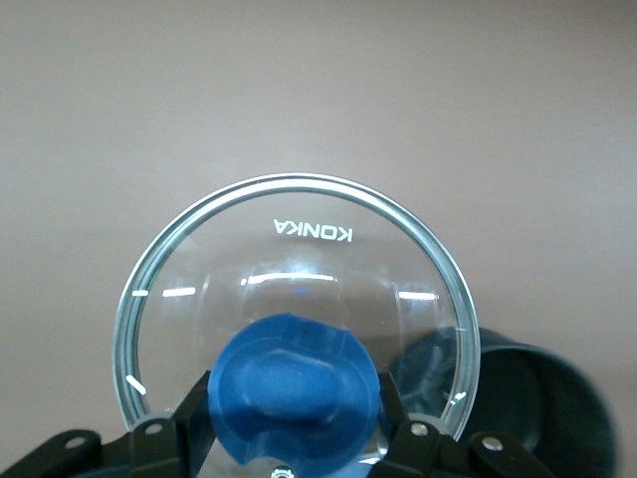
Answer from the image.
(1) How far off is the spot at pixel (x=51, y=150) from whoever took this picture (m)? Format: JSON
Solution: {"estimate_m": 0.338}
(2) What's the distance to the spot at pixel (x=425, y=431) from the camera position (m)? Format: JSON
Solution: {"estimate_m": 0.110}
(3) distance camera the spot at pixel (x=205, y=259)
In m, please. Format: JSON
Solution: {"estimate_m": 0.231}
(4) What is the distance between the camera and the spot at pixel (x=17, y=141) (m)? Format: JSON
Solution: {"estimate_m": 0.336}
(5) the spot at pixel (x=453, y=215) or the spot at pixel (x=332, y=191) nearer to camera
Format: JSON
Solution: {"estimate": "spot at pixel (x=332, y=191)"}
